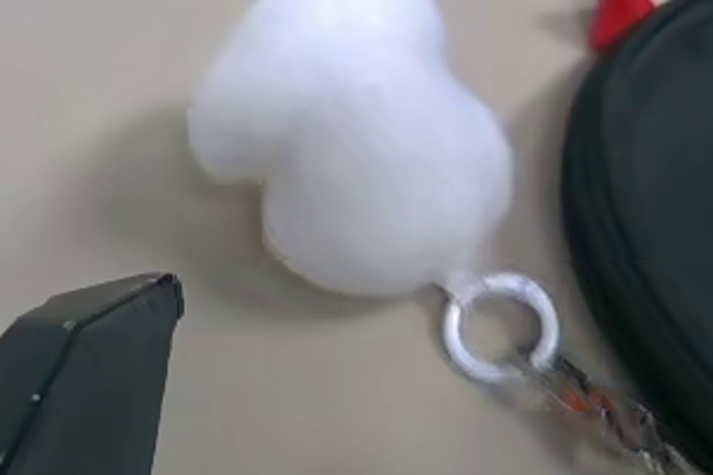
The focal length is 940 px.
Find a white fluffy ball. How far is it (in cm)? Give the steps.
Pixel: (348, 157)
Edge pixels: (252, 3), (466, 265)
Apparent size = sqrt((466 - 252)^2 + (265 - 3)^2) = 338 px
True size: about 6.2 cm
Distance = focal length * true size / apparent size = 940 * 6.2 / 338 = 17.2 cm
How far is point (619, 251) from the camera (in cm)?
17.7
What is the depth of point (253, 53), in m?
0.162
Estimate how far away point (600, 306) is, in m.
0.177
